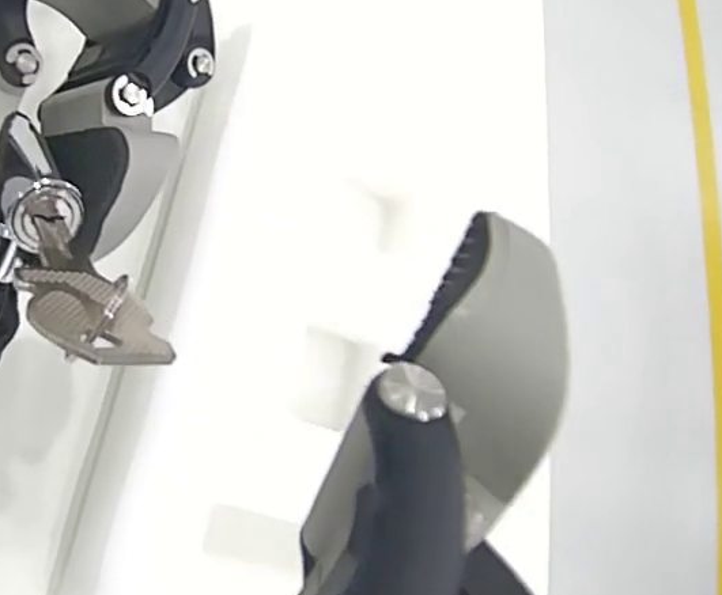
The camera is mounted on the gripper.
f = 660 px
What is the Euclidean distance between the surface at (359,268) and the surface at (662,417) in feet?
roughly 5.2 feet
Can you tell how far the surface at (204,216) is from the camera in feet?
The depth is 1.0 feet.
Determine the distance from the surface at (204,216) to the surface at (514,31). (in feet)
1.0 feet or so.
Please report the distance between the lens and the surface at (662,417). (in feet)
Roughly 5.8 feet.
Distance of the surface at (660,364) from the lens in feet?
That's 5.8 feet.
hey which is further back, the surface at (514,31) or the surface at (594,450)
The surface at (594,450) sits farther back.
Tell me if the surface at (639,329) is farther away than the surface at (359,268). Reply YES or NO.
YES
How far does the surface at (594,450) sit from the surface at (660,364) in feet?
Roughly 1.0 feet in a straight line.
